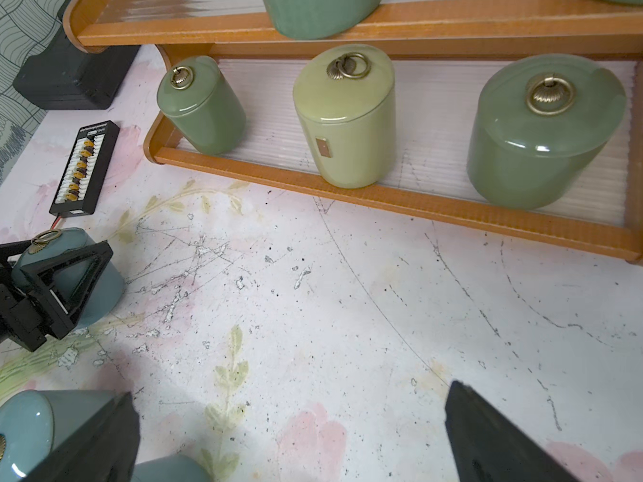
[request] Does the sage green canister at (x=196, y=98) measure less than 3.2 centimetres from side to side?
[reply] No.
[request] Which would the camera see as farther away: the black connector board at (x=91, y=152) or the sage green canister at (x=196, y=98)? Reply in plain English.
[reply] In this photo, of the black connector board at (x=91, y=152) and the sage green canister at (x=196, y=98), the more distant one is the black connector board.
